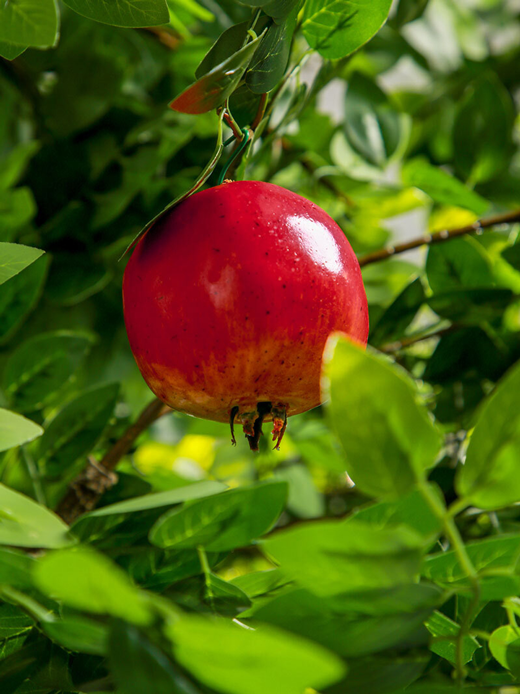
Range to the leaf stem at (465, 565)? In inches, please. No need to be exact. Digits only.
11
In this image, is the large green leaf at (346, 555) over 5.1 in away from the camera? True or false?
True.
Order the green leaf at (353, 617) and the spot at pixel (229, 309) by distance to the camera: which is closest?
green leaf at (353, 617)
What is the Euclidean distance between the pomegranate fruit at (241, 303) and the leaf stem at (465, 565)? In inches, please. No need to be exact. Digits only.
5
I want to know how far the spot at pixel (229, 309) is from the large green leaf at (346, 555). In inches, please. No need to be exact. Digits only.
5
